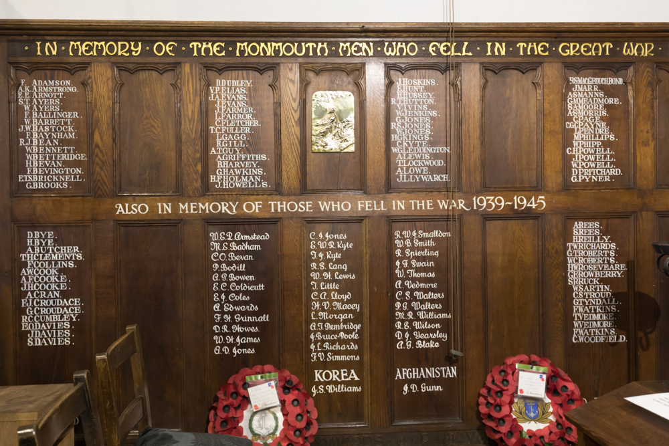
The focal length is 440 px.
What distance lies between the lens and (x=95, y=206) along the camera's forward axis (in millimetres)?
2869

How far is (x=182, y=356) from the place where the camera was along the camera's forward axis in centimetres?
291

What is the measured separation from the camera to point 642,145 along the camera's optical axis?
9.93 feet

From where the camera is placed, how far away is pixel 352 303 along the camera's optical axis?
298cm

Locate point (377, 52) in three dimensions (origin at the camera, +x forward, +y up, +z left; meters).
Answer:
(2.94, 1.14, -0.29)

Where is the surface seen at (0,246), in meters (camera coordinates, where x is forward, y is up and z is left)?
(2.83, -0.15, 2.16)

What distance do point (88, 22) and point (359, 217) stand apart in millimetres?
2149

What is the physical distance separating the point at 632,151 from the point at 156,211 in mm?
3258

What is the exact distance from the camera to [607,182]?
9.95 ft

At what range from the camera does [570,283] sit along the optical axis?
3.03m

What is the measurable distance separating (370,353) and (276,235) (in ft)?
3.33

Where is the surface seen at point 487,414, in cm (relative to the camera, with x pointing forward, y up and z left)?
(292, -127, -102)

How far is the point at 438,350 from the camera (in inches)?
118

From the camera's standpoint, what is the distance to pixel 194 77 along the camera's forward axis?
2.89 metres

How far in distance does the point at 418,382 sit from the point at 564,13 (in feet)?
8.90

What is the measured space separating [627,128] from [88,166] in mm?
3647

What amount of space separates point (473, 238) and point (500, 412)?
1.14 metres

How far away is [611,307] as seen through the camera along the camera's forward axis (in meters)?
3.04
